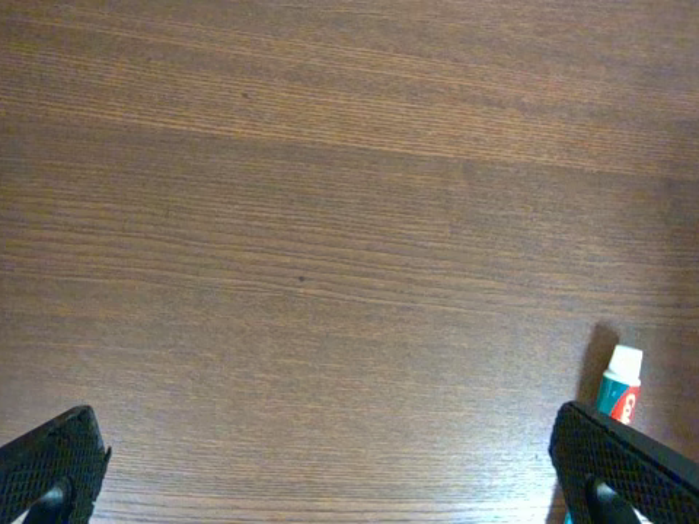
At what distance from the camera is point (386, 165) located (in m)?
0.32

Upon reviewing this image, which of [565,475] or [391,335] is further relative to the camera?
[391,335]

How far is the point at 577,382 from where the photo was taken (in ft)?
1.10

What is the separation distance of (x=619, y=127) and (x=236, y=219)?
10.73 inches

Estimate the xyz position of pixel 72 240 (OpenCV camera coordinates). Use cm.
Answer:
(-18.4, -1.4, 30.6)

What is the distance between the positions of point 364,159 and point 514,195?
0.11 m

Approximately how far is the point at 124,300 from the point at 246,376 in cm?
9.6

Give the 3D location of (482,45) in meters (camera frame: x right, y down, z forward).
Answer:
(0.091, -0.148, 0.325)

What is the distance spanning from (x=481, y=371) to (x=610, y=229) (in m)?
0.14

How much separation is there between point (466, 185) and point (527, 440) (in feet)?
0.60

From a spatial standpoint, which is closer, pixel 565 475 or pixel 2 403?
pixel 565 475

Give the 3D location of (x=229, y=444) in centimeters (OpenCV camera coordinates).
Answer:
(-8.2, 12.4, 31.8)

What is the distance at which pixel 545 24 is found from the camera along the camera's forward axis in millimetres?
329

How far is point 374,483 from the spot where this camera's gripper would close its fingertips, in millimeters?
262

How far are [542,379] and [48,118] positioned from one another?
379 mm

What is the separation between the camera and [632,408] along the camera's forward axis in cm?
32.1

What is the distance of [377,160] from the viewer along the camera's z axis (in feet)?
1.05

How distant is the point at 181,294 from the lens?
1.025 ft

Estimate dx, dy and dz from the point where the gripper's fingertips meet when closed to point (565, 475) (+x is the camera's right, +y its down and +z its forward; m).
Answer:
(0.047, 0.008, -0.002)

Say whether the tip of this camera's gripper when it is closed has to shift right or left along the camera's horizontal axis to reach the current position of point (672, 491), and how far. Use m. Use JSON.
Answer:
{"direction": "right", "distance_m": 0.048}

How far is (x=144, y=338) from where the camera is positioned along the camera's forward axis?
1.021 ft

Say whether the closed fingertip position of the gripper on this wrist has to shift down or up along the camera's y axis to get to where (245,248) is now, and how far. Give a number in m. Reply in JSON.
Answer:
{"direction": "up", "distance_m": 0.043}

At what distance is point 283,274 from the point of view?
1.042 ft

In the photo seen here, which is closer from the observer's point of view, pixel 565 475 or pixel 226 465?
pixel 565 475

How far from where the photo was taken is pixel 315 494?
32.4cm
